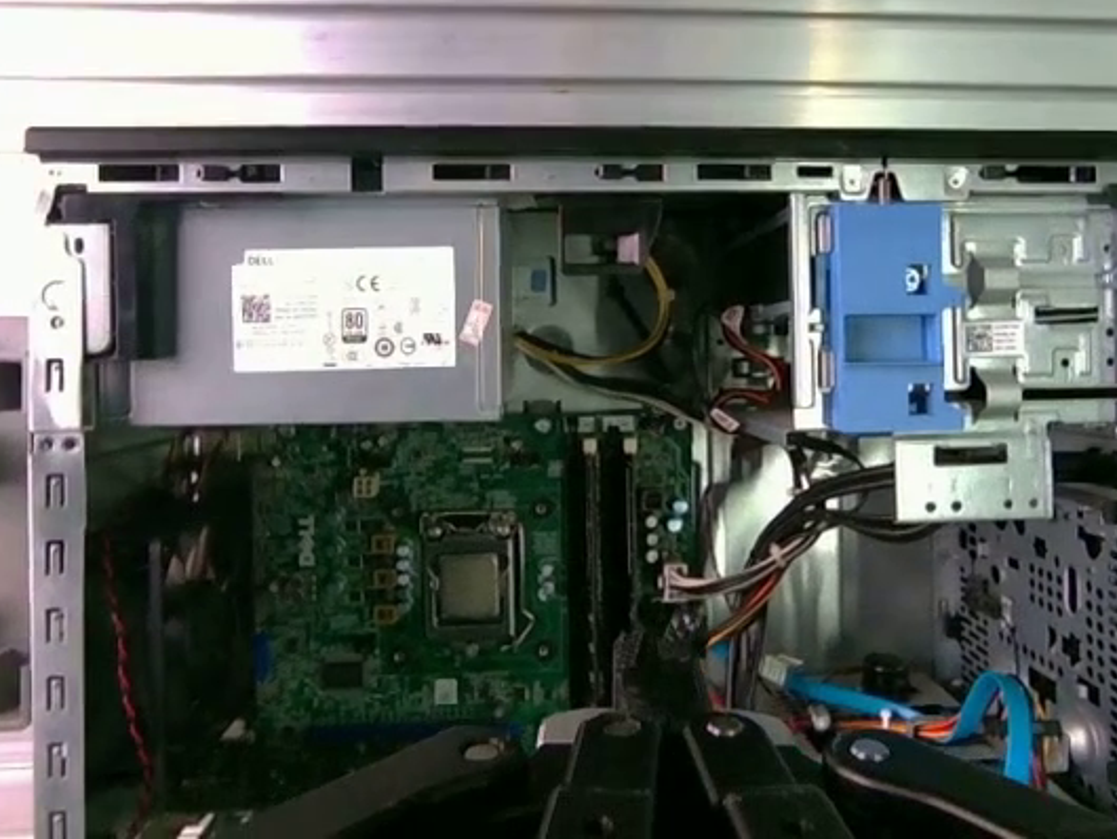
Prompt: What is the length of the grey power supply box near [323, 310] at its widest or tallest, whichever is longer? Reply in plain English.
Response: The longest measurement of the grey power supply box near [323, 310] is around 11.2 cm.

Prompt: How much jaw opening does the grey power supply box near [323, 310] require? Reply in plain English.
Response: In reality, the grey power supply box near [323, 310] is 7.8 cm wide.

